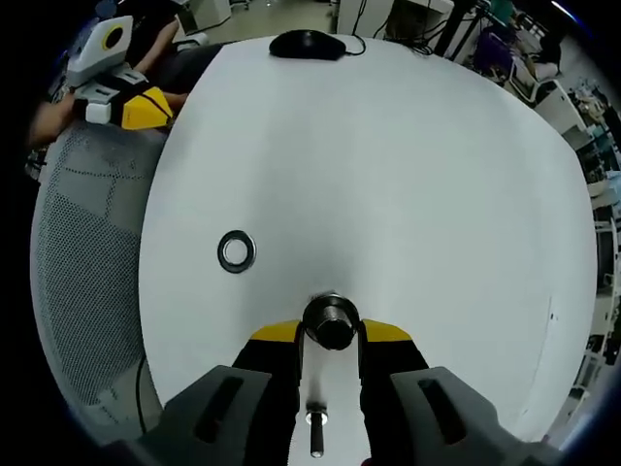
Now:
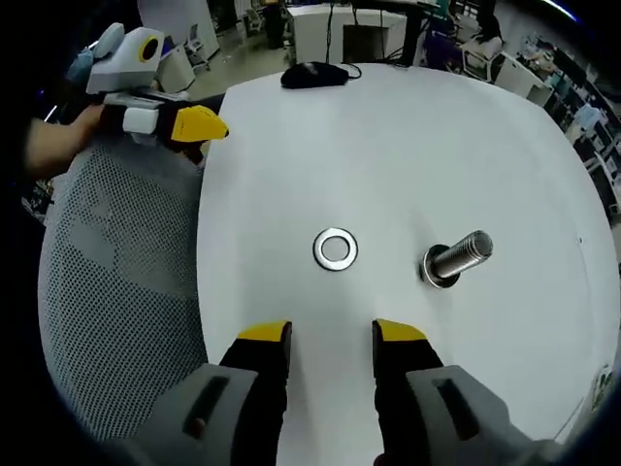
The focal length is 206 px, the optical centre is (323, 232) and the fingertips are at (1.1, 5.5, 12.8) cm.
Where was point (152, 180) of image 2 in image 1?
[119, 151]
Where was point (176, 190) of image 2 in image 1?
[140, 158]
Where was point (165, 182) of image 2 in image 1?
[130, 152]
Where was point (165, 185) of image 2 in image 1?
[130, 156]
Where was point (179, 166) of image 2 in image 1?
[144, 137]
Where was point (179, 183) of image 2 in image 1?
[144, 151]
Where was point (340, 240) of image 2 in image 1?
[242, 243]
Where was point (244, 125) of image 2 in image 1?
[215, 93]
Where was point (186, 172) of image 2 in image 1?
[152, 141]
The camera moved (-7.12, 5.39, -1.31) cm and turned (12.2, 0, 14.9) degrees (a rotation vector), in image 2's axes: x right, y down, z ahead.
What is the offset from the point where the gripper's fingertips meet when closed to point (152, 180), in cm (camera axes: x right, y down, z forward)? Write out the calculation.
Same point in image 1: (119, 151)
Lens distortion: large, but it has little effect on this depth
Without the rotation = (119, 151) rotated by (-12.2, 0, -14.9) degrees = (118, 250)
Parallax in y = 250 - 180 = 70 px
Pixels from centre = 250 - 232 = 18 px
Depth = (focal length * move down - pixels from centre * move ahead) / parallax = (206 * 5.39 - 18 * (-1.31)) / 70 = (1110.34 - (-23.58)) / 70 = 1133.92 / 70 = 16.2 cm
Right of the camera ≈ -18.7 cm
Down from the camera ≈ -5.7 cm
From the fingertips = (right, down, depth) - fingertips = (-18.7, -5.7, 16.2) - (1.1, 5.5, 12.8) = (-19.8, -11.2, 3.4) cm
Between the fingers? no
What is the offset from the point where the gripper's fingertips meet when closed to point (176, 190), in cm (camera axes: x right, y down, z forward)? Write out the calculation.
Same point in image 1: (140, 158)
Lens distortion: large, but it has little effect on this depth
Without the rotation = (140, 158) rotated by (-12.2, 0, -14.9) degrees = (138, 251)
Parallax in y = 251 - 190 = 61 px
Pixels from centre = 251 - 232 = 19 px
Depth = (focal length * move down - pixels from centre * move ahead) / parallax = (206 * 5.39 - 19 * (-1.31)) / 61 = (1110.34 - (-24.89)) / 61 = 1135.23 / 61 = 18.6 cm
Right of the camera ≈ -16.7 cm
Down from the camera ≈ -4.7 cm
From the fingertips = (right, down, depth) - fingertips = (-16.7, -4.7, 18.6) - (1.1, 5.5, 12.8) = (-17.8, -10.2, 5.8) cm
Between the fingers? no
